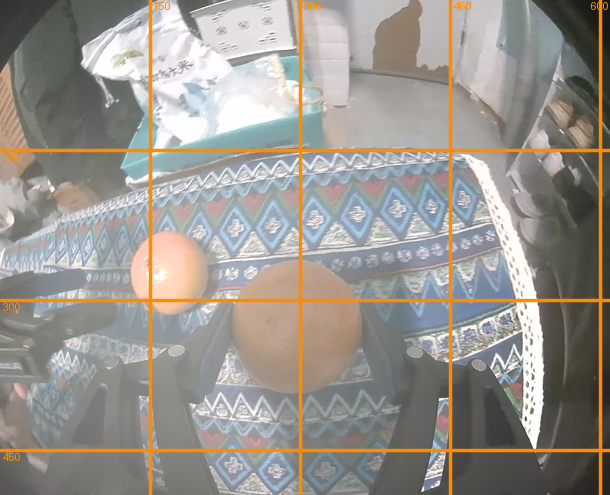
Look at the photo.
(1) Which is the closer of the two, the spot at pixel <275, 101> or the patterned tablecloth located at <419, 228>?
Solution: The patterned tablecloth located at <419, 228>.
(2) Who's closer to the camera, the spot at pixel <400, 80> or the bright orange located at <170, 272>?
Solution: The bright orange located at <170, 272>.
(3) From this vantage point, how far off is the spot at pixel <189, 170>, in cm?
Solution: Around 34.0 cm.
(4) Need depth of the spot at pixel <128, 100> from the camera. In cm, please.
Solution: Around 33.0 cm.
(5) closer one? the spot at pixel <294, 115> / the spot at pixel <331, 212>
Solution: The spot at pixel <331, 212>.
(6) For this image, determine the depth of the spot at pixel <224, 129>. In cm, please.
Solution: Around 32.9 cm.
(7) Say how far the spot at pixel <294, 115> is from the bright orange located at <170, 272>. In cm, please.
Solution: Around 26.2 cm.
